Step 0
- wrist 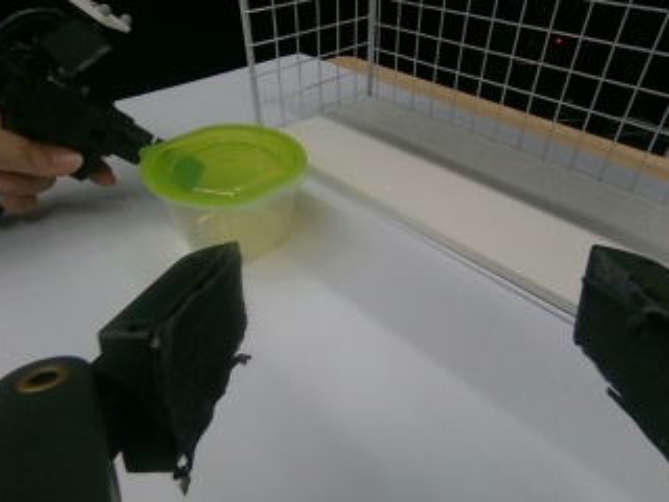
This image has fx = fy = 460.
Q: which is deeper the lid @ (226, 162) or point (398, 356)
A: the lid @ (226, 162)
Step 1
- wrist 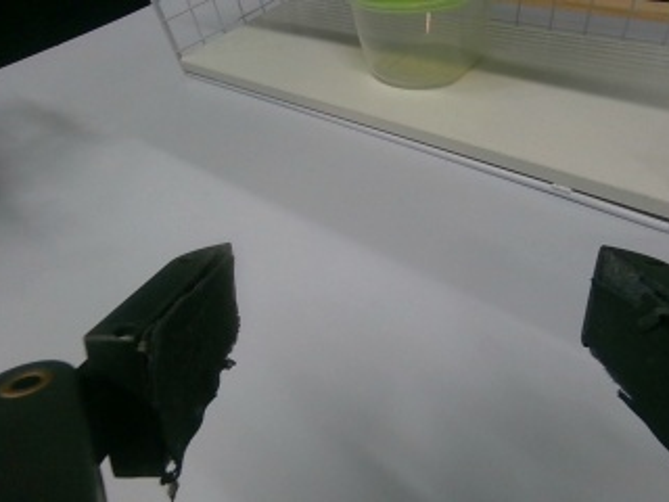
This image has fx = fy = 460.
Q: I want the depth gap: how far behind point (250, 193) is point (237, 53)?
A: 11.4 cm
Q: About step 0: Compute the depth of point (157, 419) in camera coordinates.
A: 6.8 cm
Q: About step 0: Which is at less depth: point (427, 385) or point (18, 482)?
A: point (18, 482)
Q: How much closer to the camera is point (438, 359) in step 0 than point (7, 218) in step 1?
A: 5.0 cm
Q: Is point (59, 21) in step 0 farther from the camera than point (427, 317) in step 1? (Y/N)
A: Y
